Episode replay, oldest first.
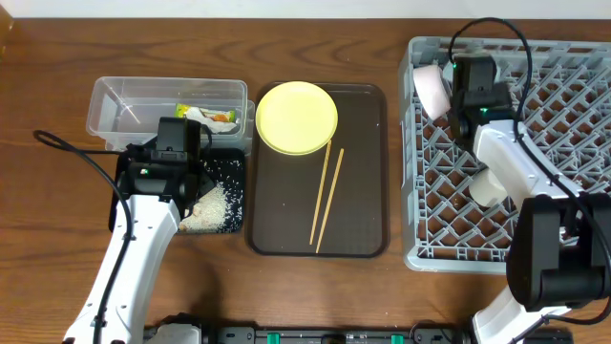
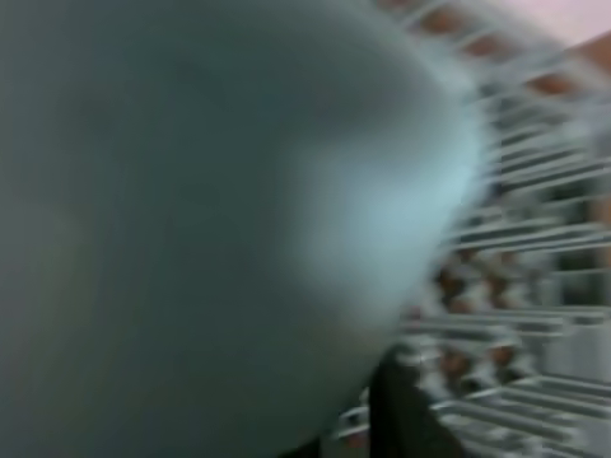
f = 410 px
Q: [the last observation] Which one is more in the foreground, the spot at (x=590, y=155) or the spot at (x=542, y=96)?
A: the spot at (x=542, y=96)
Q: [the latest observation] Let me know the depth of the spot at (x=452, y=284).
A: about 28.3 cm
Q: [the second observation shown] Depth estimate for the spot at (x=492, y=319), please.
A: about 29.7 cm
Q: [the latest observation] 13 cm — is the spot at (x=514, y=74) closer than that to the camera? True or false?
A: false
